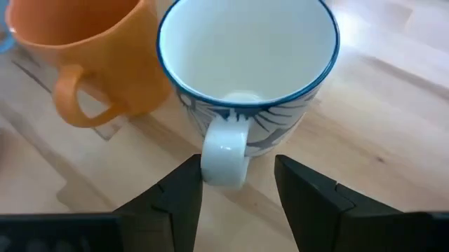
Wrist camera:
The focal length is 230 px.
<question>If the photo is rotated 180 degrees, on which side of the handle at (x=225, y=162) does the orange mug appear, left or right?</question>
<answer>Right</answer>
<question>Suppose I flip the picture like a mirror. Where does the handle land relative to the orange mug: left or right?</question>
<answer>Left</answer>
